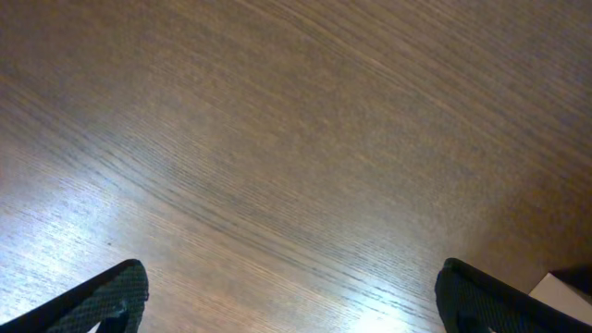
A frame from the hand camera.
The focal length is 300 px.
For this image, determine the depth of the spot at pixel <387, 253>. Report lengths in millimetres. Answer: about 247 millimetres
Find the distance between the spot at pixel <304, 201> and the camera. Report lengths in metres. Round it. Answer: about 0.24 metres
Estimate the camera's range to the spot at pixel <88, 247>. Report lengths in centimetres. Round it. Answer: about 26 centimetres
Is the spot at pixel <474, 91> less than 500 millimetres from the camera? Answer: yes
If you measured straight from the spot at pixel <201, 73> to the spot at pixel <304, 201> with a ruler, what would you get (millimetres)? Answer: about 123 millimetres
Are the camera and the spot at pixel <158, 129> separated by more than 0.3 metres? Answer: no
